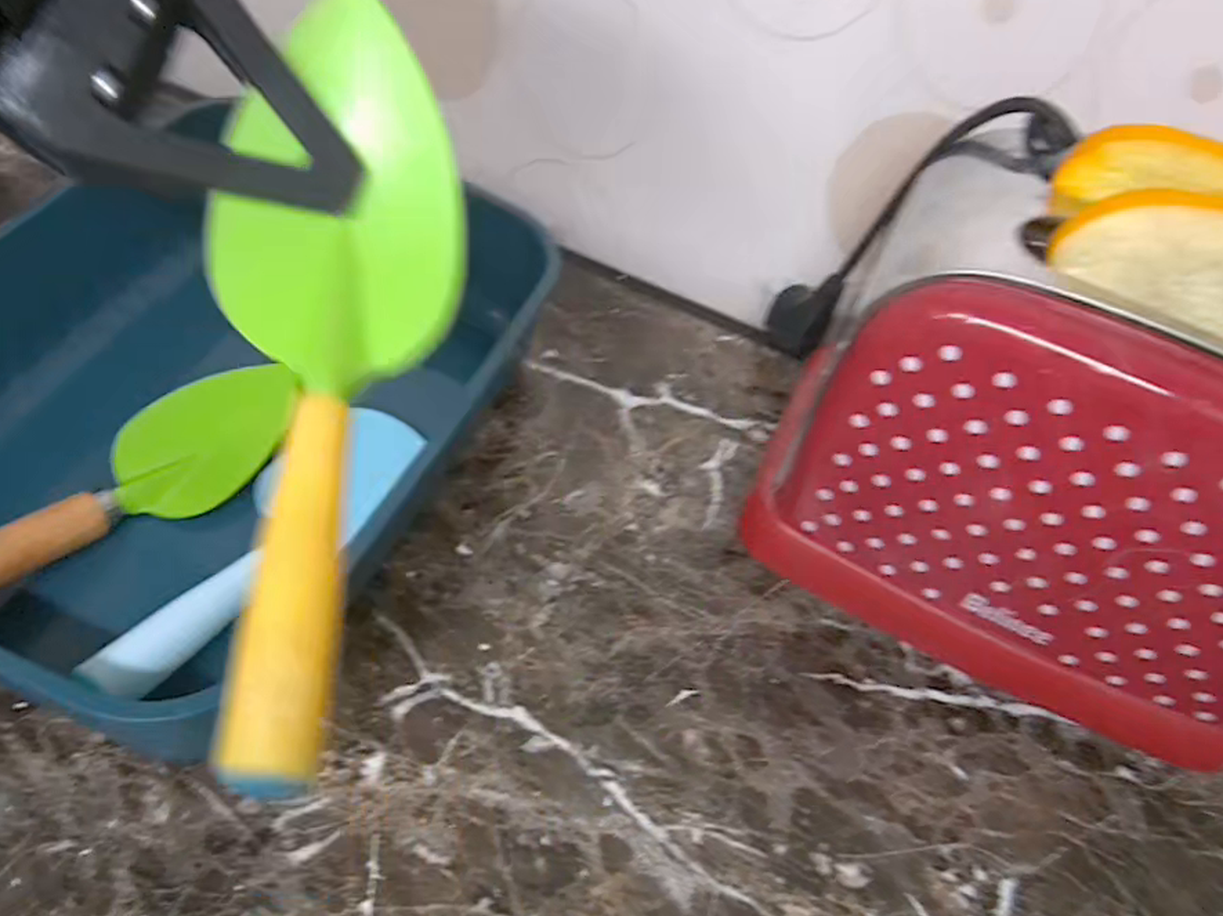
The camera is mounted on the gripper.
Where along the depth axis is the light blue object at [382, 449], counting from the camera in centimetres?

approx. 49.4 cm

